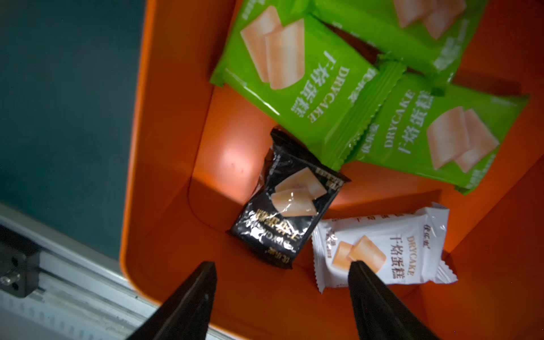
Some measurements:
Query: If a wipe transition reveals the image starting from the right edge, is the gripper revealed before or after the white packet at (x=383, y=250)?
Result: after
Query: If a sheet slid horizontally across the camera's lens and covered the black packet at (x=288, y=206) before the white packet at (x=383, y=250), which side did it come in from, left or right?
Result: left
